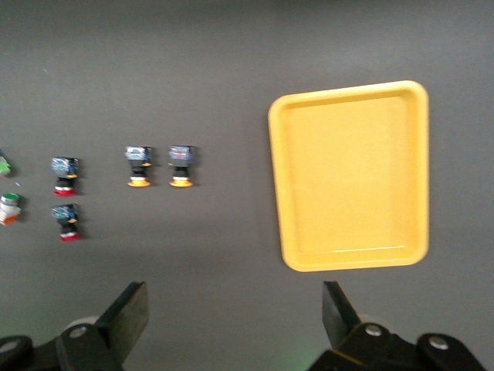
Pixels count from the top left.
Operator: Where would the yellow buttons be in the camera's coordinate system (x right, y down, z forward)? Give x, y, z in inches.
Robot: (-8.5, -1.5, 22.8)
